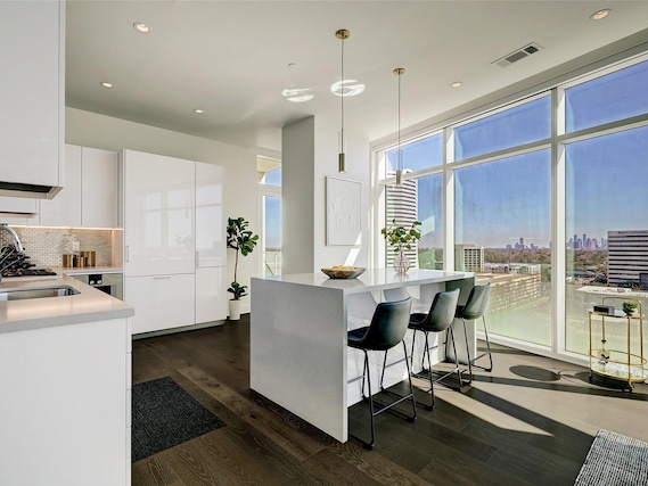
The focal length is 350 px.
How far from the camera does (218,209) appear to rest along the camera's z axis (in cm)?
507

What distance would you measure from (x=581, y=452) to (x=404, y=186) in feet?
13.4

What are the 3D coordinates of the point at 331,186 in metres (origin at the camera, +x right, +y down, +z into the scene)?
(0.10, -0.81, 4.97)

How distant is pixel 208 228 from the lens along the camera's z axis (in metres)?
4.96

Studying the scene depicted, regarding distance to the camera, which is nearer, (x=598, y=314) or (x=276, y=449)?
(x=276, y=449)

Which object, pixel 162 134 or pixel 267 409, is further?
pixel 162 134

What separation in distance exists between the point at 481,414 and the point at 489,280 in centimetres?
230

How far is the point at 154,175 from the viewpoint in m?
4.41

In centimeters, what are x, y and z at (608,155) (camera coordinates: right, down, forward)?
(278, -86, 354)

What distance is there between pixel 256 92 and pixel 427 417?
145 inches

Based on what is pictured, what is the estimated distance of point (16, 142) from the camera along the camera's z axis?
1.44 meters

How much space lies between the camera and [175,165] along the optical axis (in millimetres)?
4604

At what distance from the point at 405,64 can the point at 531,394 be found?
3212 mm

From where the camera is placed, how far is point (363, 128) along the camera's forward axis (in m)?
5.32

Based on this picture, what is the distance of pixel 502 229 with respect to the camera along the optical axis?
4.36m

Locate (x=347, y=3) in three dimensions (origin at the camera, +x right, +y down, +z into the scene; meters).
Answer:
(0.18, -1.80, 2.63)

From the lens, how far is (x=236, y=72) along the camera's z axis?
3556 millimetres

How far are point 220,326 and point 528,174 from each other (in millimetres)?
4547

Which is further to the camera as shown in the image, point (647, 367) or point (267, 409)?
point (647, 367)

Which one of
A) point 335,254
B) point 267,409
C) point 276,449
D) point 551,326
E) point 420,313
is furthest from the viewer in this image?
point 335,254

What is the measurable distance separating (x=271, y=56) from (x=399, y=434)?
3333 millimetres

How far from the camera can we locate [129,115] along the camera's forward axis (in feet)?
15.2

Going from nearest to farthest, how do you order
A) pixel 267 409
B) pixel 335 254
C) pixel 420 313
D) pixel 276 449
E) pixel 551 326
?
pixel 276 449, pixel 267 409, pixel 420 313, pixel 551 326, pixel 335 254
